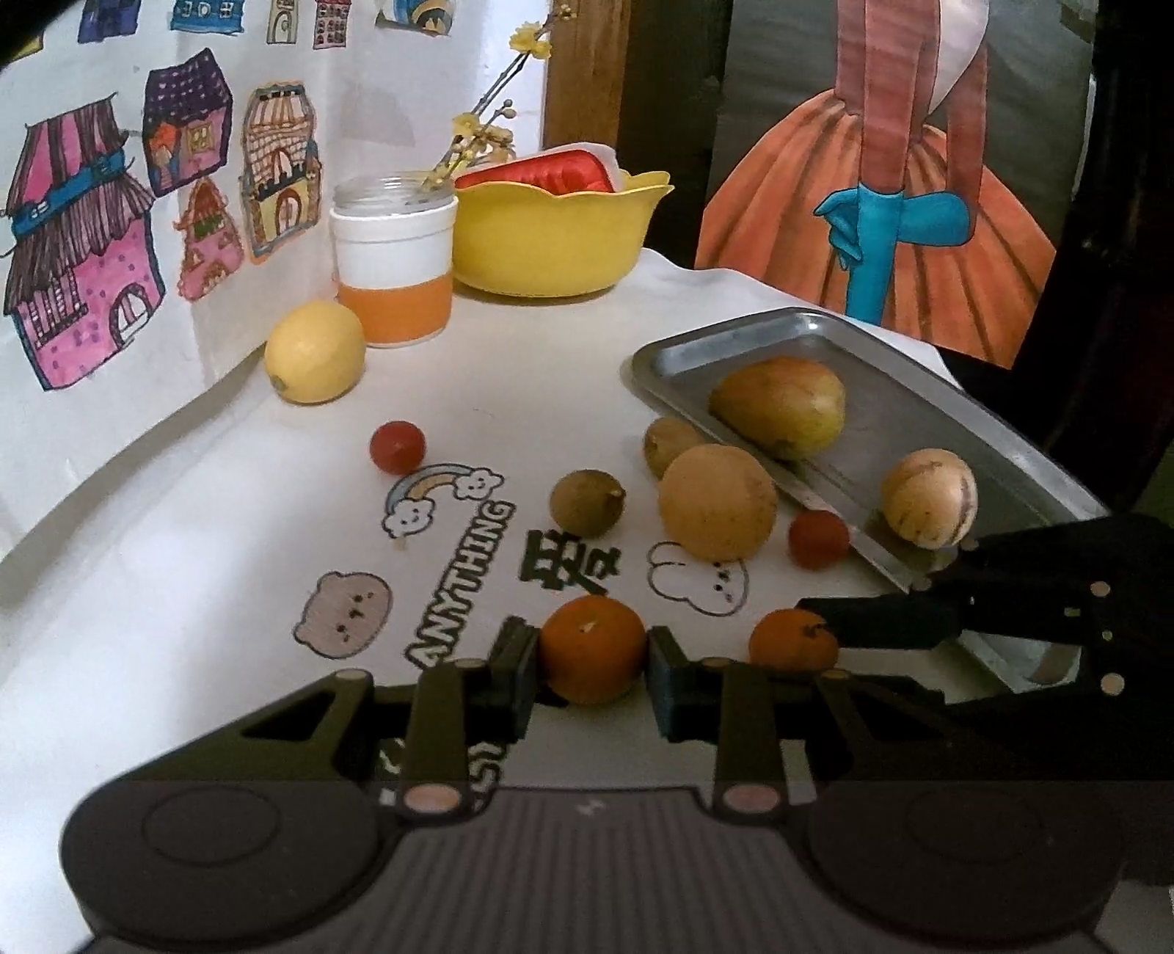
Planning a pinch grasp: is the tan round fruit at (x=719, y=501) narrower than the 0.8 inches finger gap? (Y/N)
N.
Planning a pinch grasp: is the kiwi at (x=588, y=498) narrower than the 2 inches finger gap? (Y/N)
Y.
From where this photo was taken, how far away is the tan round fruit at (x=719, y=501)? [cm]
Approx. 19.2 centimeters.
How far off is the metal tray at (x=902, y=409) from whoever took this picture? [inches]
Approx. 12.4 inches.
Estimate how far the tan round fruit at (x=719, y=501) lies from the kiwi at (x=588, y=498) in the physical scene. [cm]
Approx. 4.8 centimeters.
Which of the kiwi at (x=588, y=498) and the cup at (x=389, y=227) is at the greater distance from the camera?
The cup.
